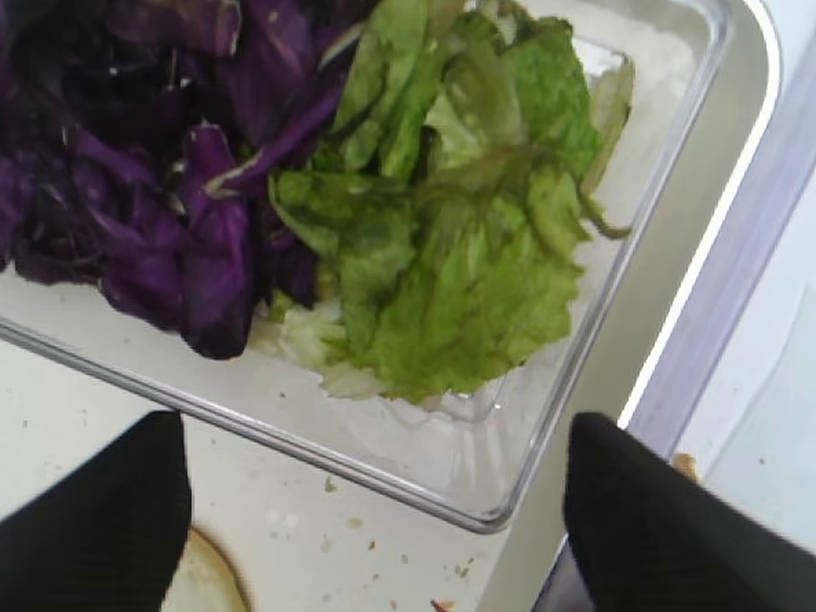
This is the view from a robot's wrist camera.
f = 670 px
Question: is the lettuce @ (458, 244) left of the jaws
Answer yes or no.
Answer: No

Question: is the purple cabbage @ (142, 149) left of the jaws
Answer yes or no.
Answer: Yes

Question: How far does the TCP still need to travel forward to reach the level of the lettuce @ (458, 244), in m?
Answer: 0.050

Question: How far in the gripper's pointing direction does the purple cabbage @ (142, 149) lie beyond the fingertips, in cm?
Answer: 8.8

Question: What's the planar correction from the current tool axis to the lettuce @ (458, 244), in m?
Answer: right 0.019, up 0.024

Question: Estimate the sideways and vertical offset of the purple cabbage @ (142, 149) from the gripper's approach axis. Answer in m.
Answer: left 0.064, up 0.039

